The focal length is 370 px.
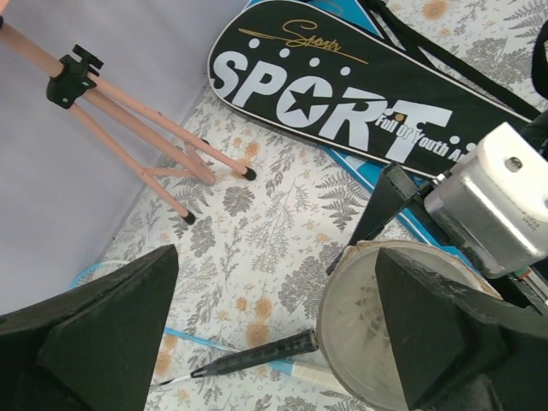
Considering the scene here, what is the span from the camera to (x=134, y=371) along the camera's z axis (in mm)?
107

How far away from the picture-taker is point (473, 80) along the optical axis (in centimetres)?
55.3

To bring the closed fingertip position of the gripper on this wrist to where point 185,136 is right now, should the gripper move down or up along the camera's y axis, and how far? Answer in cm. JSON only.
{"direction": "up", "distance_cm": 11.8}

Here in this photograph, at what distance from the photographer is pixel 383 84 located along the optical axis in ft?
1.938

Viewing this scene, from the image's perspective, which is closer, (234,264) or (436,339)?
(436,339)

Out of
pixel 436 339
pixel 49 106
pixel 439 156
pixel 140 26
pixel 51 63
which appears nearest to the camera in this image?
pixel 436 339

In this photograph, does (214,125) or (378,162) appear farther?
(214,125)

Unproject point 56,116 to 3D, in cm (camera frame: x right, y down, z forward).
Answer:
(-34.3, -13.9, 58.5)

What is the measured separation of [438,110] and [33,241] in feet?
2.288

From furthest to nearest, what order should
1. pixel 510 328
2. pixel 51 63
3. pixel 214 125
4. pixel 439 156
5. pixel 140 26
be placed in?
pixel 214 125, pixel 140 26, pixel 439 156, pixel 51 63, pixel 510 328

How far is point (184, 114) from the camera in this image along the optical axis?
2.515 ft

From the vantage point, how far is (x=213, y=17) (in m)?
0.740

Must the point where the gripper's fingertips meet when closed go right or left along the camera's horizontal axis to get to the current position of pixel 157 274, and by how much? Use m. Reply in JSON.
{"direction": "left", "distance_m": 0.041}

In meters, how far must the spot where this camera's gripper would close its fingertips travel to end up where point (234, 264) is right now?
0.479

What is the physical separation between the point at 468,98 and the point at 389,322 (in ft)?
1.691

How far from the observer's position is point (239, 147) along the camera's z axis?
27.09 inches

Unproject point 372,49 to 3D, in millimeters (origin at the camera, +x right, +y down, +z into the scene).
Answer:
(165, -262, 614)

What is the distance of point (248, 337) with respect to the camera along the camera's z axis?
22.31 inches

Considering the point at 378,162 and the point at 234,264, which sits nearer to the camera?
the point at 378,162

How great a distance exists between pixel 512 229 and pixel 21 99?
0.630 meters

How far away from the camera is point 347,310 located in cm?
16.6

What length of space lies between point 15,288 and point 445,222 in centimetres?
73.3

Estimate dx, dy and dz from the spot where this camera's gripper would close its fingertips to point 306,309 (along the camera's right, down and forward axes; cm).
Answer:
(4.7, 13.5, 39.6)

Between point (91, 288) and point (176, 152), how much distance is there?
0.501 metres

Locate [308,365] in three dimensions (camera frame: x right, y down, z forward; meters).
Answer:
(0.048, 0.222, 0.506)

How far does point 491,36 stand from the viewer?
0.564 metres

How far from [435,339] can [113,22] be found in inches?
26.34
